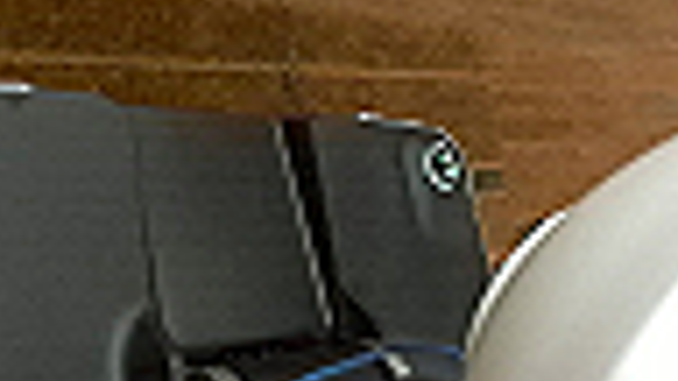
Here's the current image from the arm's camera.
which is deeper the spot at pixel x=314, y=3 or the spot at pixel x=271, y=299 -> The farther one is the spot at pixel x=314, y=3.
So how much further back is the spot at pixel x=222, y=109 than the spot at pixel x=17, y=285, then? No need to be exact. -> 45 cm.
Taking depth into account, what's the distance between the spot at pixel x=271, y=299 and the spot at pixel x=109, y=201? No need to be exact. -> They're about 19 cm apart.
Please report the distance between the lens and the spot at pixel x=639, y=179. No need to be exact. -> Roughly 15 cm from the viewpoint.
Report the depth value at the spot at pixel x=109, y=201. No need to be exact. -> Roughly 52 cm.
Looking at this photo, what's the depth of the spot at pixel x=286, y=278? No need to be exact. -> About 64 cm.
